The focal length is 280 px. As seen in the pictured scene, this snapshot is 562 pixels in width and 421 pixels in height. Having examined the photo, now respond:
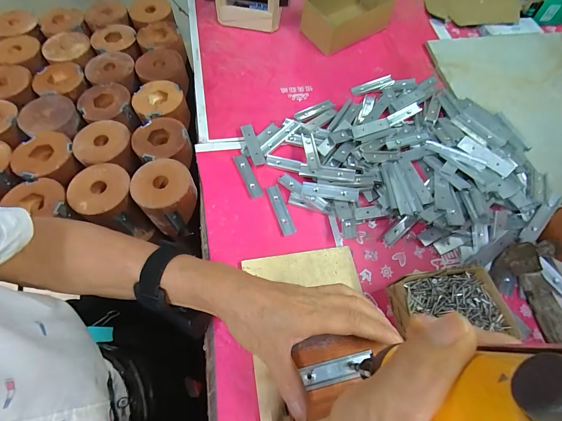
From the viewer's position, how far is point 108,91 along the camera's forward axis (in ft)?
1.491

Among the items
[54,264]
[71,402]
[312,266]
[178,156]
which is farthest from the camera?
[178,156]

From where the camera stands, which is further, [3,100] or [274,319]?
[3,100]

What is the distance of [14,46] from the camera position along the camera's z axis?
1.638 ft

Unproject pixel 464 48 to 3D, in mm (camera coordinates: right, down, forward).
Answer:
(384, -339, 596)

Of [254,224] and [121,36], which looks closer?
[254,224]

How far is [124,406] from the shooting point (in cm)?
31.8

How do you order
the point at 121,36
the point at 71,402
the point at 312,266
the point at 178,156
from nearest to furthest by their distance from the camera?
the point at 71,402, the point at 312,266, the point at 178,156, the point at 121,36

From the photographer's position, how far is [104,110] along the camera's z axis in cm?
43.8

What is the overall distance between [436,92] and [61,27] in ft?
2.326

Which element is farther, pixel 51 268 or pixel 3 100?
pixel 3 100

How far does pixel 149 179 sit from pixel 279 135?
0.675ft

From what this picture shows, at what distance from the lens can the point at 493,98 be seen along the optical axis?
0.529 meters

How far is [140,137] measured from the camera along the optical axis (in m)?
0.418

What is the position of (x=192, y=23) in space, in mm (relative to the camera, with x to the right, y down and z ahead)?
(-180, -379, 575)

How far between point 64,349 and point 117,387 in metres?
0.124

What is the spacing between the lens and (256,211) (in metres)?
0.405

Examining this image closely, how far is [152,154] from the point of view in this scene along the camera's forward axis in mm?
404

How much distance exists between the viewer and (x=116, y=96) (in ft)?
1.478

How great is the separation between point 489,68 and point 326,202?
0.462 m

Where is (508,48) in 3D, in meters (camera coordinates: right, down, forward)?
(0.469, -0.334, 0.586)

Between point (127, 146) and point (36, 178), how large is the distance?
0.121 metres

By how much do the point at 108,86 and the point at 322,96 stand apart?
35.7 centimetres
